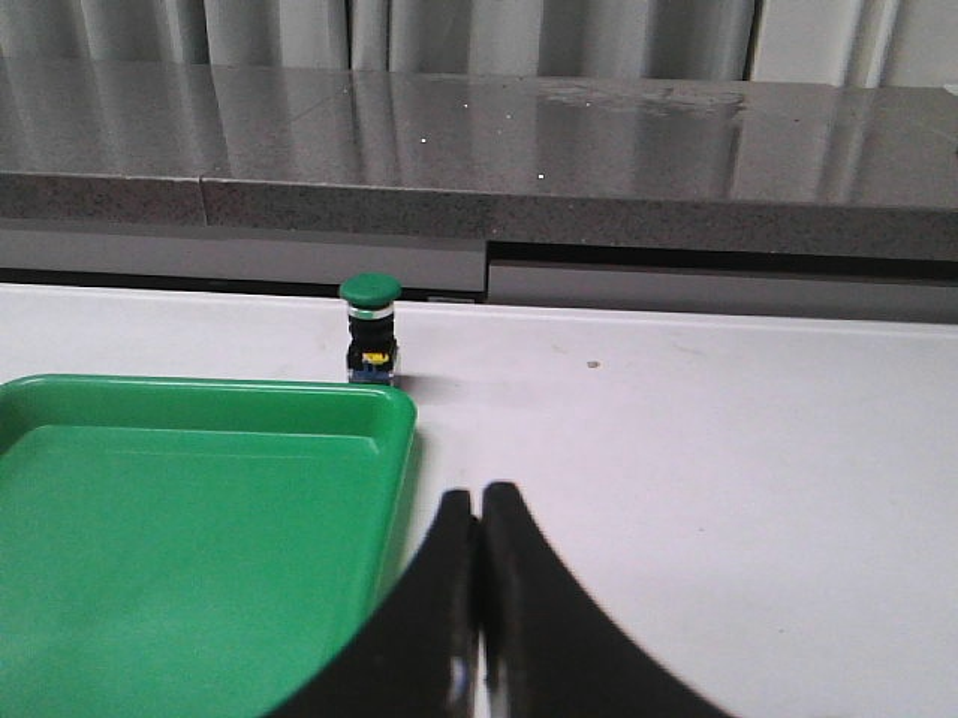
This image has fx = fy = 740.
If the green button at <370, 290> were moved farther out on its current side of the gripper, which way would it go in the image, left or right? -> Left.
Which way should the green tray at <198, 530> slide to reach the farther side edge of the photo, left or right? -> Right.
If the image were mistakenly rotated a full 360 degrees, which side of centre would the green tray at <198, 530> land on, right or left? -> Left.
